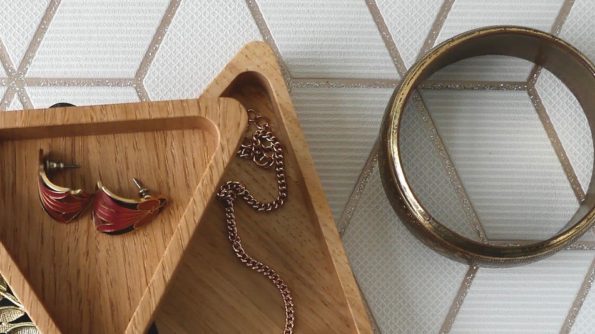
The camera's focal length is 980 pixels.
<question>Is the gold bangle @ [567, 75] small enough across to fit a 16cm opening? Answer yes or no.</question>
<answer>yes</answer>
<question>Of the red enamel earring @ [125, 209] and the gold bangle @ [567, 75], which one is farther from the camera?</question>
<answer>gold bangle</answer>
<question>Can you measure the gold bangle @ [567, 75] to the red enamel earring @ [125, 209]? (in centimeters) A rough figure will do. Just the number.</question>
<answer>17</answer>
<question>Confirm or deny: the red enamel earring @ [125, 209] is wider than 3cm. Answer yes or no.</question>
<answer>no</answer>
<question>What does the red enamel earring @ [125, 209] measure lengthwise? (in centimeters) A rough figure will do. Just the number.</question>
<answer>2</answer>
